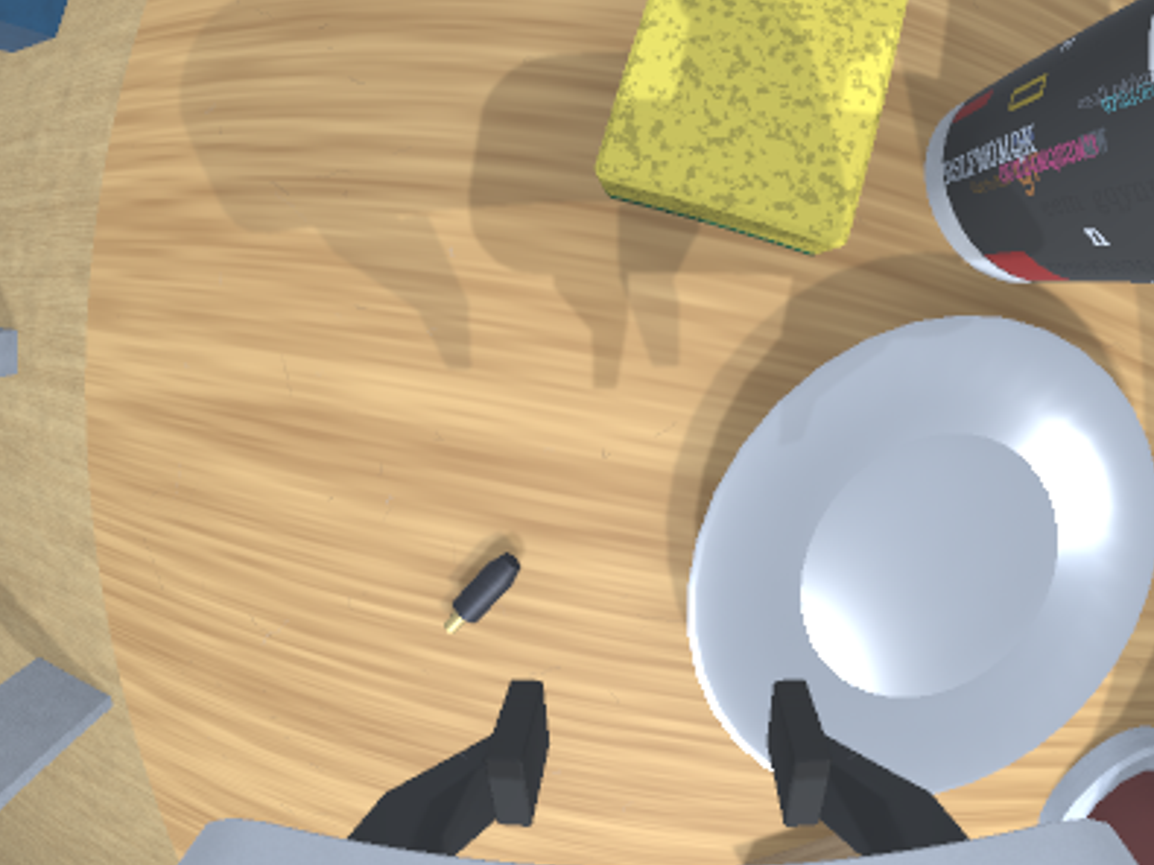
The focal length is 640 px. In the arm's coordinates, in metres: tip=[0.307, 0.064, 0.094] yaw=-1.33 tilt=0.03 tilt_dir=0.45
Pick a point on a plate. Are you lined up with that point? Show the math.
Plate: pixel (930, 547)
Going straight down, the gripper lands at: (659, 565)
Gap right in the picture ≈ 0.097 m
Gap up in the picture ≈ 0.007 m
Picture right, in the arm's axes = (cos(yaw), sin(yaw)) = (cos(-1.33), sin(-1.33)) = (0.238, -0.971)
Picture up, in the arm's axes = (-sin(yaw), cos(yaw)) = (0.971, 0.238)
Move = gap right · picture right + gap up · picture up = 0.097 · (0.238, -0.971) + 0.007 · (0.971, 0.238) = (0.030, -0.093) m
Target = tip + move = (0.307, 0.064) + (0.030, -0.093) = (0.337, -0.029) m
Length of the move = √(0.030² + (-0.093)²) = 0.098 m
Lined up (within 0.02 m)? 0.098 ≥ 0.02, so no
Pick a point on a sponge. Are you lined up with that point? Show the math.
Sponge: pixel (761, 65)
Going straight down, the gripper lands at: (659, 565)
Gap right in the picture ≈ 0.027 m
Gap up in the picture ≈ 0.156 m
Picture right, in the arm's axes = (cos(yaw), sin(yaw)) = (cos(-1.33), sin(-1.33)) = (0.238, -0.971)
Picture up, in the arm's axes = (-sin(yaw), cos(yaw)) = (0.971, 0.238)
Move = gap right · picture right + gap up · picture up = 0.027 · (0.238, -0.971) + 0.156 · (0.971, 0.238) = (0.158, 0.011) m
Target = tip + move = (0.307, 0.064) + (0.158, 0.011) = (0.465, 0.075) m
Length of the move = √(0.158² + 0.011²) = 0.158 m
Lined up (within 0.02 m)? 0.158 ≥ 0.02, so no
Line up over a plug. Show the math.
Plug: pixel (483, 591)
Going straight down, the gripper lands at: (659, 565)
Gap right in the picture ≈ -0.060 m
Gap up in the picture ≈ -0.007 m
Picture right, in the arm's axes = (cos(yaw), sin(yaw)) = (cos(-1.33), sin(-1.33)) = (0.238, -0.971)
Picture up, in the arm's axes = (-sin(yaw), cos(yaw)) = (0.971, 0.238)
Move = gap right · picture right + gap up · picture up = -0.060 · (0.238, -0.971) + (-0.007) · (0.971, 0.238) = (-0.021, 0.057) m
Target = tip + move = (0.307, 0.064) + (-0.021, 0.057) = (0.286, 0.121) m
Length of the move = √((-0.021)² + 0.057²) = 0.061 m
Lined up before the move (within 0.02 m)? 0.061 ≥ 0.02, so no
